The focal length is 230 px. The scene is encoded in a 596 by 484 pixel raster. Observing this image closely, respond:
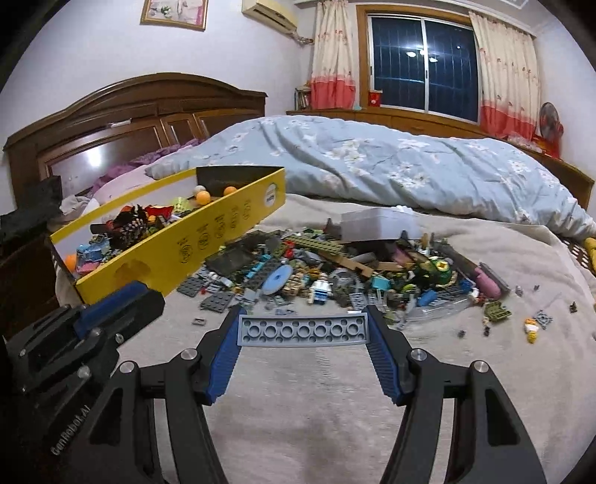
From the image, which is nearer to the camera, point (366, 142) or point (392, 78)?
point (366, 142)

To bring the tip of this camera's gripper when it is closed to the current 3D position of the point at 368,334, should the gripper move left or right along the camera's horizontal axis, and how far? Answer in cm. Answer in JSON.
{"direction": "right", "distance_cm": 3.0}

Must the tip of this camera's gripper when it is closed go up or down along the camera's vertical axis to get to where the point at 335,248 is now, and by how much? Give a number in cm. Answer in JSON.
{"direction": "up", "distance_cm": 3.8}

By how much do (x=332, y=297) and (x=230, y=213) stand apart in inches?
8.58

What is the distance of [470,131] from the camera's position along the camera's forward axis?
162.6 cm

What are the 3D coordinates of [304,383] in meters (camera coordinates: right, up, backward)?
(0.000, -0.115, -0.172)

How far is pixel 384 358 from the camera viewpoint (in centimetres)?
8.1

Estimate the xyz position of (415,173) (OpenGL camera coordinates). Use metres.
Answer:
(0.302, 0.205, -0.537)

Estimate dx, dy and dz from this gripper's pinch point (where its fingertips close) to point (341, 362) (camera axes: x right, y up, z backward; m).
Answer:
(0.034, -0.067, -0.060)

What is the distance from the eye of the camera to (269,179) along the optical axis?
459 millimetres

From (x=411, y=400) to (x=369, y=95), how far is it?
2916 mm

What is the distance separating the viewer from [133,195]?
444mm

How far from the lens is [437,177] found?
509 millimetres

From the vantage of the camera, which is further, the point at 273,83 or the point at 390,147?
the point at 273,83

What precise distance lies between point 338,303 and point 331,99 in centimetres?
249.9

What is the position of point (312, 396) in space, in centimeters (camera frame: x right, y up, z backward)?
(0.7, -12.2, -16.1)

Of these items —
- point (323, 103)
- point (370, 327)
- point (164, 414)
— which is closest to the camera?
point (370, 327)

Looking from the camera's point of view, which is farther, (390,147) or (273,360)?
(390,147)

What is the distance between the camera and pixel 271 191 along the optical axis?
48.4 cm

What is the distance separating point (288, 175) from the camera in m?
0.61

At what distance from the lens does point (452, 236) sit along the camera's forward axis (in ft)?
1.28

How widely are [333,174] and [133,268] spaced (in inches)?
20.00

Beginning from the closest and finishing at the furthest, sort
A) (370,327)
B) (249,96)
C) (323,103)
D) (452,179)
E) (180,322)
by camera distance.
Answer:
(370,327), (180,322), (452,179), (249,96), (323,103)

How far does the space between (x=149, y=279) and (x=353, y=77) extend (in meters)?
2.74

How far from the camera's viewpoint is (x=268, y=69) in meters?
1.76

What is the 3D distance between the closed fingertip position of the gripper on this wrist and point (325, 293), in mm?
137

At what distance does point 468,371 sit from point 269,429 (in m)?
0.15
